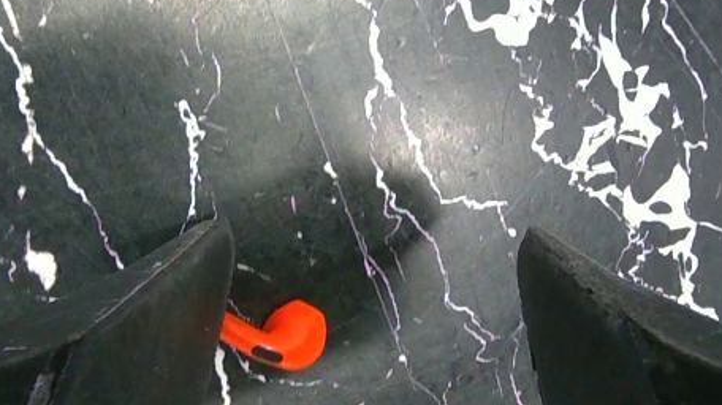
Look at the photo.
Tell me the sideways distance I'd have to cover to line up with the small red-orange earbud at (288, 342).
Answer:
Left 2.0 centimeters
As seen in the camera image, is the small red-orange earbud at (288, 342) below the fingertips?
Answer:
Yes
